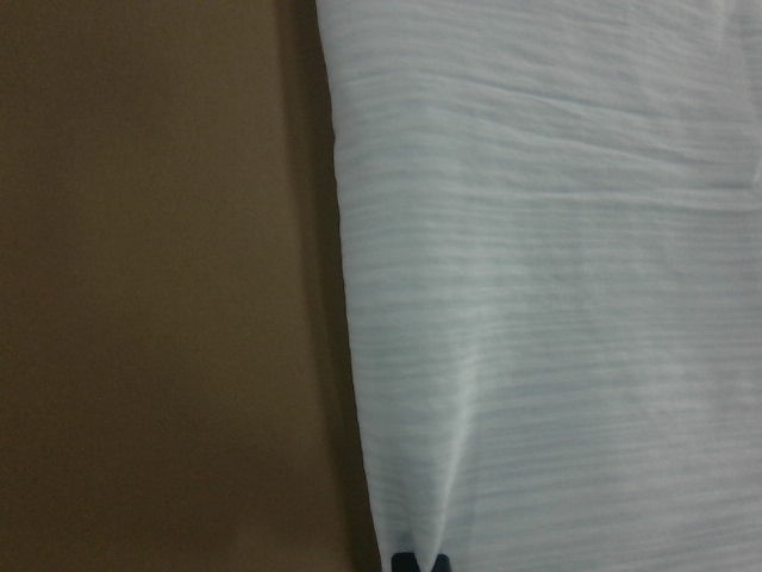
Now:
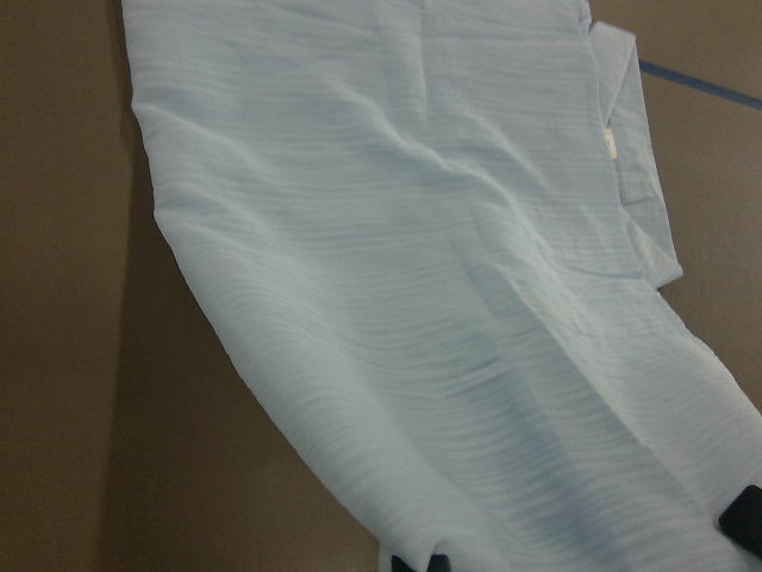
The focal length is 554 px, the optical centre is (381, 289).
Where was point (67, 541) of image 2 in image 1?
out of view
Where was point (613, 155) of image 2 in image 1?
out of view
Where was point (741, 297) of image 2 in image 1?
out of view
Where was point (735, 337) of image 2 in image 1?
out of view
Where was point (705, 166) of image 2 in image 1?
out of view
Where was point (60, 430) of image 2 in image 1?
out of view
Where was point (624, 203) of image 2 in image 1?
out of view
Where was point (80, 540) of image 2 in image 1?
out of view
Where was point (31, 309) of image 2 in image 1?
out of view
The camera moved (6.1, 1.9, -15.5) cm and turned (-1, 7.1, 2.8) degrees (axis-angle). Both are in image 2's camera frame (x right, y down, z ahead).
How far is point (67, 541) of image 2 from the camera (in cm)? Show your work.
Match in image 1: out of view, so can't triangulate
Depth: about 27.0 cm
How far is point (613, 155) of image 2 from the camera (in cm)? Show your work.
Match in image 1: out of view, so can't triangulate
Depth: about 42.2 cm
